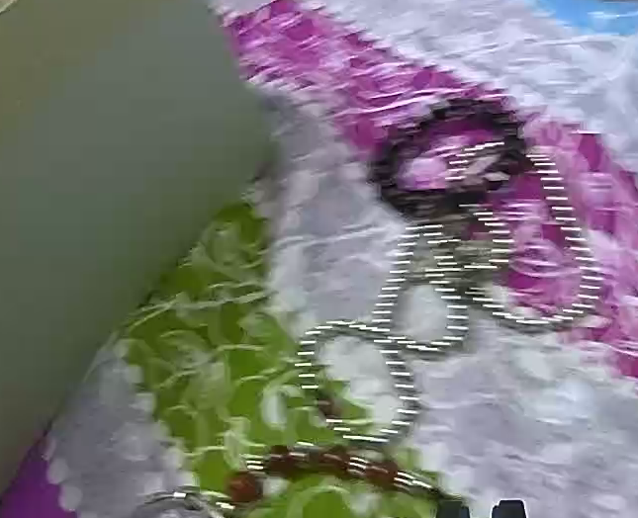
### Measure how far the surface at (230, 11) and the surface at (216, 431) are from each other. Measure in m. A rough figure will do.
My estimate is 0.24 m.

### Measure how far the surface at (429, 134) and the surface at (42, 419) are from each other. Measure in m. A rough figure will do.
My estimate is 0.16 m.

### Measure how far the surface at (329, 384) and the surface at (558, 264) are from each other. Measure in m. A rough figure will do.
My estimate is 0.07 m.

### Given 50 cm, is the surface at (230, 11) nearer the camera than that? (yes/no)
Yes

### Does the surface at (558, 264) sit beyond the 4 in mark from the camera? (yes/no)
Yes

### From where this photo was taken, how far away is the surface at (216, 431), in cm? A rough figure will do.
16 cm or so.

